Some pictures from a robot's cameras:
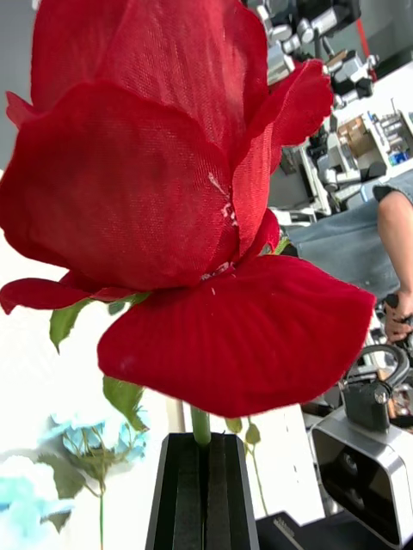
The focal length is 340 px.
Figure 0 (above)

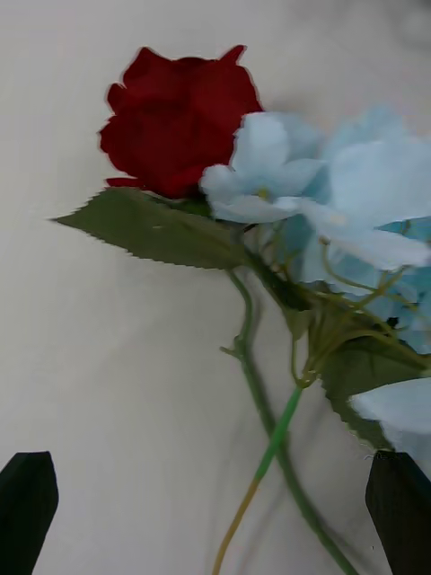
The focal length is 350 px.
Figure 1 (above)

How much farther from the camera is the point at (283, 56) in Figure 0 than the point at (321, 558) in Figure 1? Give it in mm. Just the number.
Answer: 2106
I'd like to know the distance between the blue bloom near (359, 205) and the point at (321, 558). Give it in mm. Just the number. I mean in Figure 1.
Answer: 189
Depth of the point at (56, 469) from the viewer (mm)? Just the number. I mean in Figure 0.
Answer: 378
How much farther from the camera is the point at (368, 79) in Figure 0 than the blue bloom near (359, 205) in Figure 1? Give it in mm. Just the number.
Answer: 2982
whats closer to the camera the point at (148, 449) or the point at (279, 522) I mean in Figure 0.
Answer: point at (279, 522)
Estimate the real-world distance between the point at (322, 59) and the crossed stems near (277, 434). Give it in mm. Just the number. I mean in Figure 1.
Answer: 220
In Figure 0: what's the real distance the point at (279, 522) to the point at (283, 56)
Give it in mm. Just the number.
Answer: 2723
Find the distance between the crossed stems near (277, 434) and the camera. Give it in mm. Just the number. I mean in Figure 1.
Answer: 195
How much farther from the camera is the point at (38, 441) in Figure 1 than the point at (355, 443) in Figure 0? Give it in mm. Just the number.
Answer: 76
